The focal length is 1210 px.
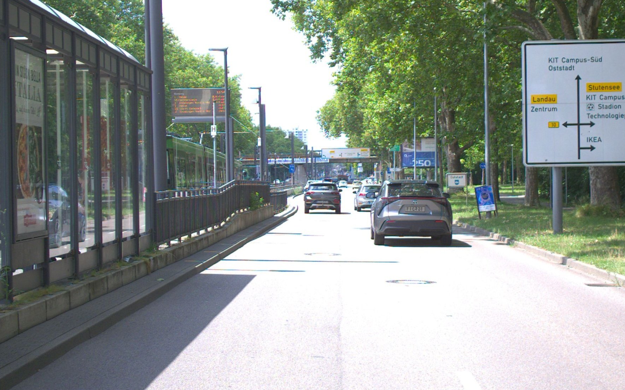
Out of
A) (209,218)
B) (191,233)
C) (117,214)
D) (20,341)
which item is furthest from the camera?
(209,218)

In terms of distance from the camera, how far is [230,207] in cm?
2922

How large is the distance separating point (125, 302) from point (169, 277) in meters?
3.59

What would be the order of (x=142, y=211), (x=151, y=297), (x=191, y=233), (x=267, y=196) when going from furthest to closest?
(x=267, y=196), (x=191, y=233), (x=142, y=211), (x=151, y=297)

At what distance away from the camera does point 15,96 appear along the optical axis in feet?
36.0

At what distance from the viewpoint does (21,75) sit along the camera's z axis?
10982 millimetres

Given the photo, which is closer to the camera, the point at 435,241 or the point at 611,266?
the point at 611,266

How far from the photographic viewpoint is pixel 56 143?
12.3m

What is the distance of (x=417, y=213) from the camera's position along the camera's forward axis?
27921mm

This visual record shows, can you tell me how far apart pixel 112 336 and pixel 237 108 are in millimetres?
22619

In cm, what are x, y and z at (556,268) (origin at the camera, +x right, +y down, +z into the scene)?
(428, 129, 2128)

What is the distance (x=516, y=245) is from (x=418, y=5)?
16.5 metres

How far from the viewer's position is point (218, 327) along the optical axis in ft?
40.5

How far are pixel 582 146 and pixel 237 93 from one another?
962cm

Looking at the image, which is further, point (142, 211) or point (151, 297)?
point (142, 211)

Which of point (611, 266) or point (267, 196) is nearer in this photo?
point (611, 266)

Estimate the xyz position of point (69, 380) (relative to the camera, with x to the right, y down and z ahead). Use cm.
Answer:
(-180, 137, 903)

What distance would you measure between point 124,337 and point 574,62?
71.4 feet

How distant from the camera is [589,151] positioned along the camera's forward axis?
31.0 meters

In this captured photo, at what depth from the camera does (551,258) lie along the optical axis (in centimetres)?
2475

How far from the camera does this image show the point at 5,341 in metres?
9.85

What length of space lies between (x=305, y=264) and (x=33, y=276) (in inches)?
418

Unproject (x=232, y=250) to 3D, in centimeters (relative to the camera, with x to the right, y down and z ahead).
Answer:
(-160, 110, 2418)
